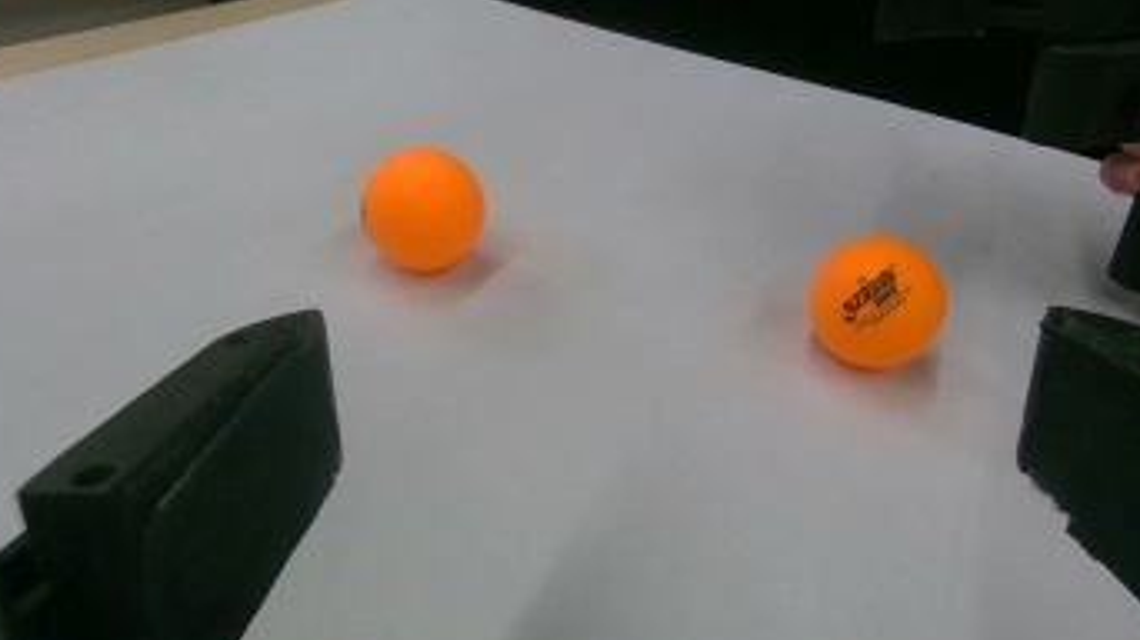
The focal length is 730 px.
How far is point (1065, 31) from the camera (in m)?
0.240
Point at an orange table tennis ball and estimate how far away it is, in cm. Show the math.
Position in the image: (875, 288)
Endpoints: (811, 303), (945, 303)
Span in the image = 945 - 811 = 134 px
Physical span ≈ 3.7 cm
Distance = focal length * physical span / span in the image = 730 * 3.7 / 134 = 20.2 cm
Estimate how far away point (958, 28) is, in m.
0.257
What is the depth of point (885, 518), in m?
0.185
